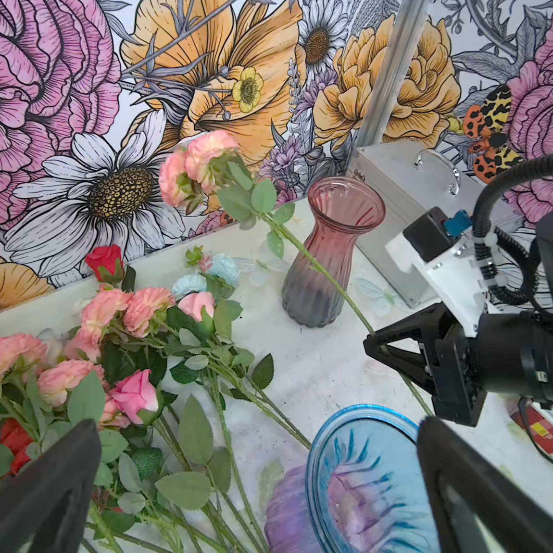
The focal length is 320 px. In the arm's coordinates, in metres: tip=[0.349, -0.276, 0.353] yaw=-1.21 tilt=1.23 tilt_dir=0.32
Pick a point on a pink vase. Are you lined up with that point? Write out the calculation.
Pink vase: pixel (347, 207)
Spot straight below the gripper: (227, 541)
Gap right in the image ≈ 0.125 m
Gap up in the image ≈ 0.298 m
Image right, in the arm's axes = (cos(yaw), sin(yaw)) = (cos(-1.21), sin(-1.21)) = (0.353, -0.936)
Image up, in the arm's axes = (-sin(yaw), cos(yaw)) = (0.936, 0.353)
Move = gap right × image right + gap up × image up = 0.125 × (0.353, -0.936) + 0.298 × (0.936, 0.353) = (0.323, -0.012) m
Goal = tip + move = (0.349, -0.276) + (0.323, -0.012) = (0.672, -0.288) m
Distance to move = √(0.323² + (-0.012)²) = 0.323 m
Lined up (within 0.02 m)? 0.323 ≥ 0.02, so no
